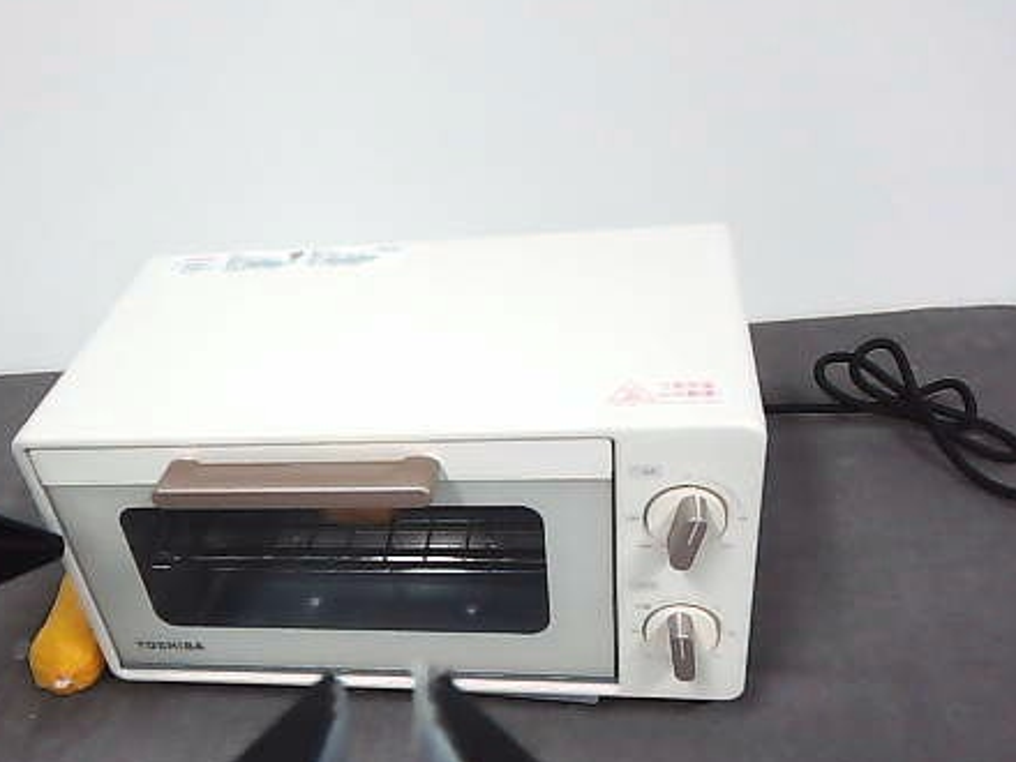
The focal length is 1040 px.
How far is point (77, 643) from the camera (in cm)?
64.3
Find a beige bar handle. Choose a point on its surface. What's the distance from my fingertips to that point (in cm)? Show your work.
Where the fingertips would meet: at (391, 696), depth ~ 13.4 cm
Beige bar handle: at (324, 486), depth ~ 47.7 cm
Ahead = object depth - fingertip depth = 47.7 - 13.4 = 34.3 cm
Right of the fingertips ~ -3.1 cm
Down from the fingertips ~ -3.0 cm
Total distance = sqrt(ahead**2 + right**2 + down**2) = sqrt(34.3**2 + (-3.1)**2 + (-3.0)**2) = 34.6 cm
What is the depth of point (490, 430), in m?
0.47
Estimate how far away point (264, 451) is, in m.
0.50
